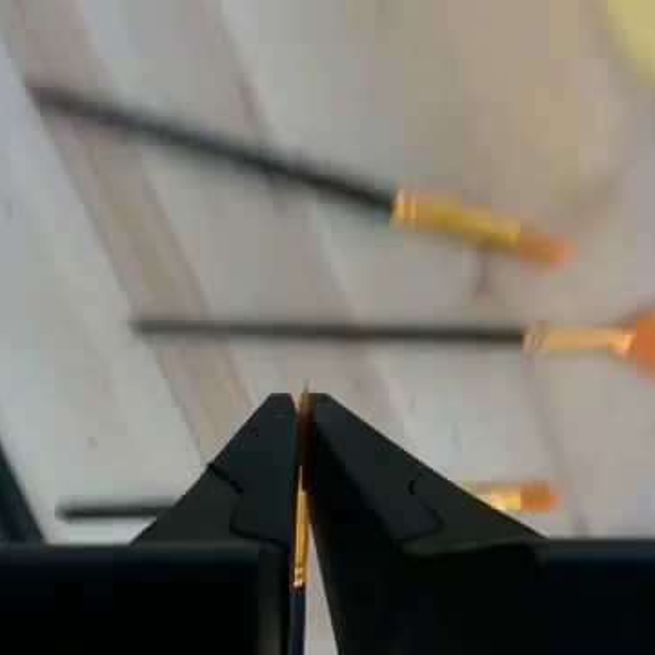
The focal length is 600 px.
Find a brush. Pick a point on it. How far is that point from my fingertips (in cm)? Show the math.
Where the fingertips would meet: at (312, 423), depth ≈ 10.9 cm
Brush: at (433, 211), depth ≈ 18.3 cm
Ahead = object depth - fingertip depth = 18.3 - 10.9 = 7.4 cm
Right of the fingertips ≈ 4.5 cm
Down from the fingertips ≈ -5.3 cm
Straight-line distance = sqrt(ahead^2 + right^2 + down^2) = sqrt(7.4^2 + 4.5^2 + (-5.3)^2) = 10.2 cm
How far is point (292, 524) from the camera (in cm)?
6.2
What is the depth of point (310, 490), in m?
0.10
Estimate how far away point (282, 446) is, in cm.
8.2
